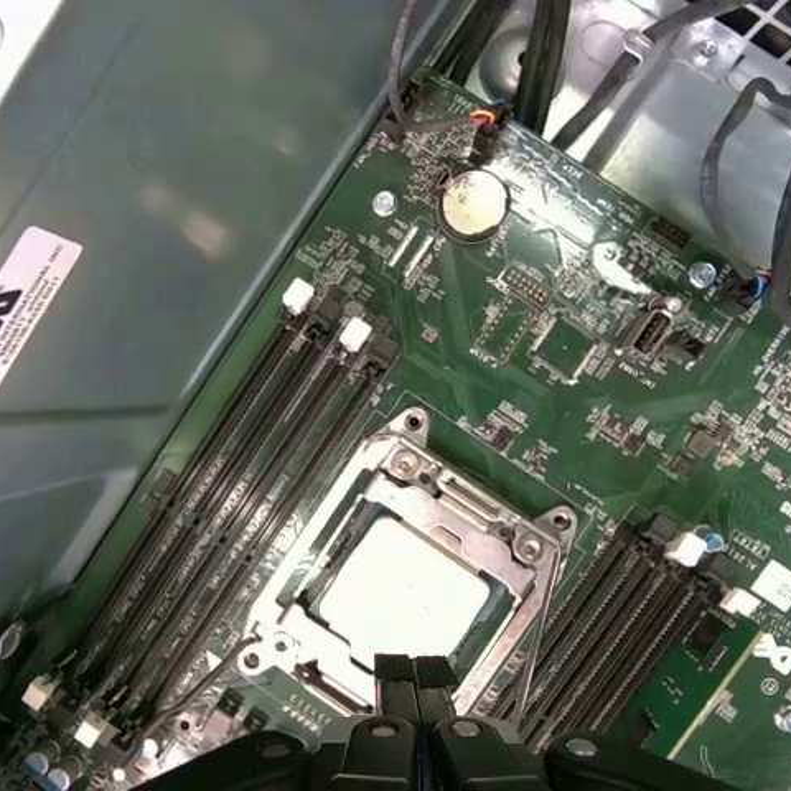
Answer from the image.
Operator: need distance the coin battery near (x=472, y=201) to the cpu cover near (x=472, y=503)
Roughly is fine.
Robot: 92 mm
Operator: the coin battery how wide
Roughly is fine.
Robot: 22 mm
